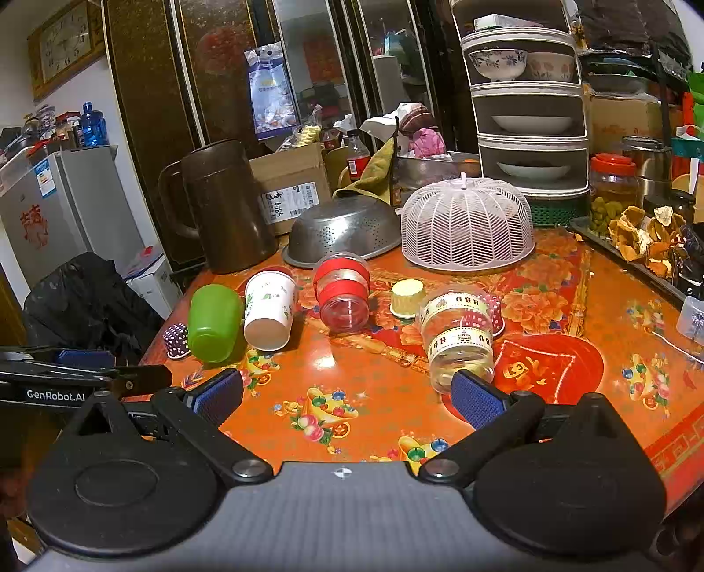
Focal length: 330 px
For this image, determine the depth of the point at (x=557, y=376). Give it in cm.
Depth: 24.9 centimeters.
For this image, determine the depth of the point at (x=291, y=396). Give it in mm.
Estimated at 311 millimeters.
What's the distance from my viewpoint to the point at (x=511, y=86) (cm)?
Depth: 41.7 centimeters.
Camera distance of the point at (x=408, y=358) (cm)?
About 32.2 centimeters from the camera.
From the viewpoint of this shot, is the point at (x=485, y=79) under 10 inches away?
no
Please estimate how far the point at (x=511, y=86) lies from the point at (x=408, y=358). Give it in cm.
About 47.3 centimeters, straight-line.
